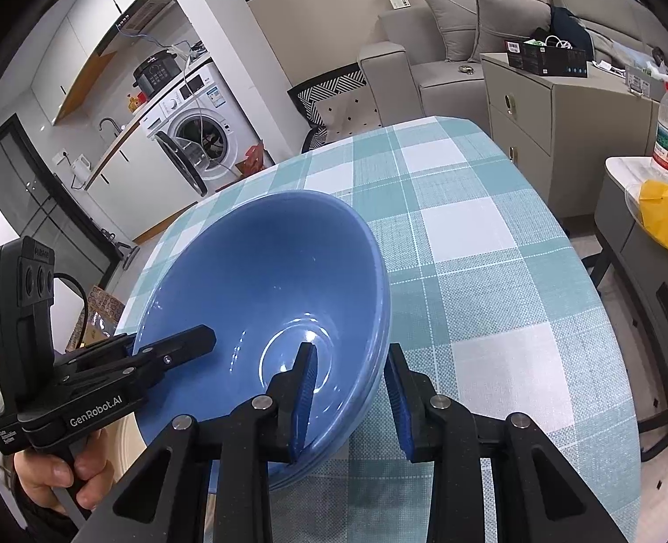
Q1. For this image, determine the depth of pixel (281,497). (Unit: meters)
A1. 0.140 metres

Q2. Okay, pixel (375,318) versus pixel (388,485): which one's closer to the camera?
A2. pixel (375,318)

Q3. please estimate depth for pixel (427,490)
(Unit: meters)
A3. 0.114 metres

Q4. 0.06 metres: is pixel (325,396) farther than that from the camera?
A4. yes

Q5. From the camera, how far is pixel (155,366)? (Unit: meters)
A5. 0.121 metres

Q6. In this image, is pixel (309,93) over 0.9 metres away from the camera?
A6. yes

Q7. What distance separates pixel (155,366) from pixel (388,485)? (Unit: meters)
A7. 0.154 metres

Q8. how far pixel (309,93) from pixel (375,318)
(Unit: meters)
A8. 1.871 metres

